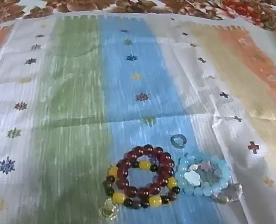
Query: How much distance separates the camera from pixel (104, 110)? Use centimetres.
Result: Approx. 36.1 centimetres.
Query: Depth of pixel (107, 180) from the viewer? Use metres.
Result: Approx. 0.276 metres.
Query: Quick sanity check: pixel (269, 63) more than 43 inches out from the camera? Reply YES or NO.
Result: NO.
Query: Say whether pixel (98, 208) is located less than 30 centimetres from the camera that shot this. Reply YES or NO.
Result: YES.
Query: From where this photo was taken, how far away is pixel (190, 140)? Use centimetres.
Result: Approx. 33.1 centimetres.
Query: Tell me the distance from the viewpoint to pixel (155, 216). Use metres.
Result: Approx. 0.247 metres.
